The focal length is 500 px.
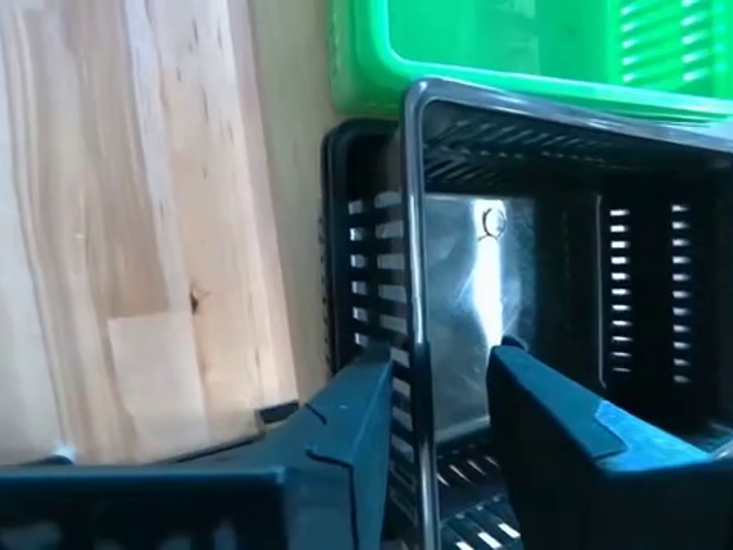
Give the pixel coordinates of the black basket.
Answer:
[570,291]

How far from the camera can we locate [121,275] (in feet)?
0.976

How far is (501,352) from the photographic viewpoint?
97 millimetres

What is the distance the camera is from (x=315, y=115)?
0.340 metres

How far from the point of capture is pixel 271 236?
331 mm

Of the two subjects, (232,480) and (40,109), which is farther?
(40,109)

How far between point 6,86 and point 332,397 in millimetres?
296

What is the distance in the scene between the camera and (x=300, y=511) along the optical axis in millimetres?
36

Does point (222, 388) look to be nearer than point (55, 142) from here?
No

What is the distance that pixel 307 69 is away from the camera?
1.106ft

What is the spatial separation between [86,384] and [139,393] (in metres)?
0.029

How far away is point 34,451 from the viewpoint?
283 mm

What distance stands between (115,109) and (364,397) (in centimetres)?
28.5

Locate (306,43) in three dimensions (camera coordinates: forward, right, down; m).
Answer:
(0.336, -0.040, -0.156)

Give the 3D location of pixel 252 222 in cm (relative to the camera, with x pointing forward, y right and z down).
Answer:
(32.7, -7.3, -3.4)

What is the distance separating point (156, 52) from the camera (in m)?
0.300

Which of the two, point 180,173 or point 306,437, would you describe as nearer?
point 306,437

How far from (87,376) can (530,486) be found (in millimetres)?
285
